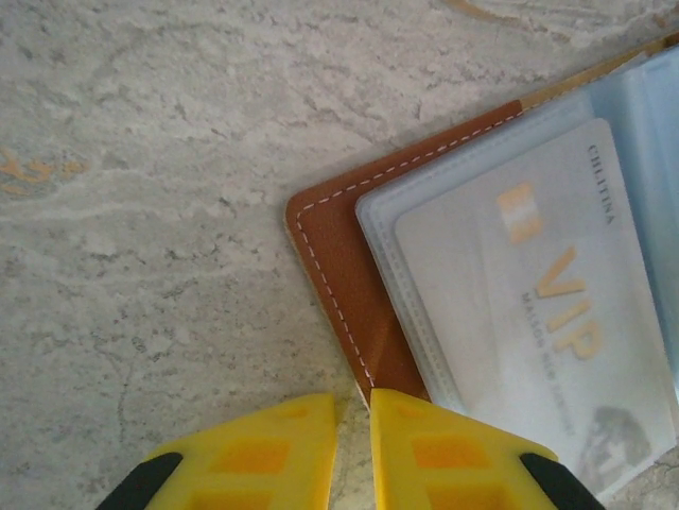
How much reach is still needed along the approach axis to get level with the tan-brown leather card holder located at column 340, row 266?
0.7 cm

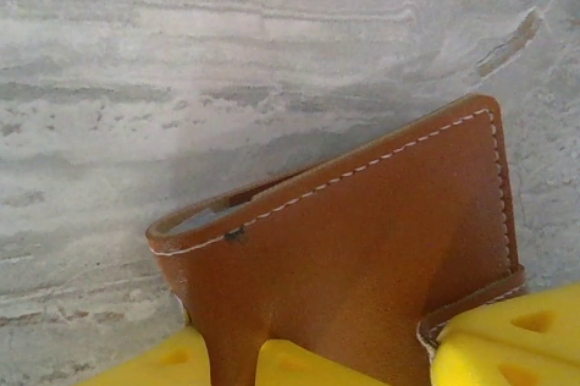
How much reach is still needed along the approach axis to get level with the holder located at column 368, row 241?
0.9 cm

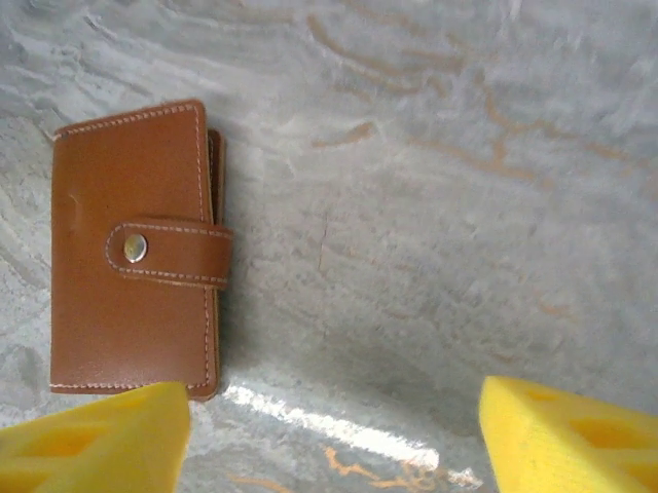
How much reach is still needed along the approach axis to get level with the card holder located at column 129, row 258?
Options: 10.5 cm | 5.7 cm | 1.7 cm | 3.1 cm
5.7 cm

